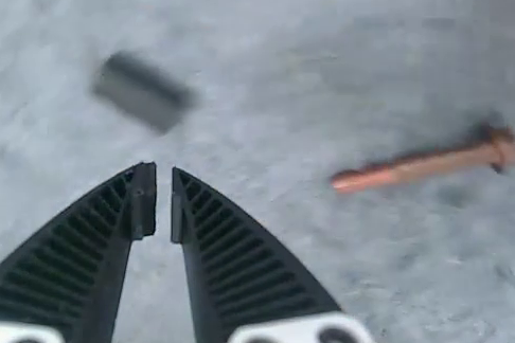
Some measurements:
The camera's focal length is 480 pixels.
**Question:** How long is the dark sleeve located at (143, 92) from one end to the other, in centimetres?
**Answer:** It comes to about 4 centimetres.

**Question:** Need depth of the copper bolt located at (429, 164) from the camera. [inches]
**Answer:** Depth: 8 inches.

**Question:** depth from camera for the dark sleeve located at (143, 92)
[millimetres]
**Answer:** It's 191 millimetres away.

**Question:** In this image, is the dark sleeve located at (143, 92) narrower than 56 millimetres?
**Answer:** yep

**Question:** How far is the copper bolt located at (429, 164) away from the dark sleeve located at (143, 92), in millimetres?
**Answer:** I'd say 125 millimetres.

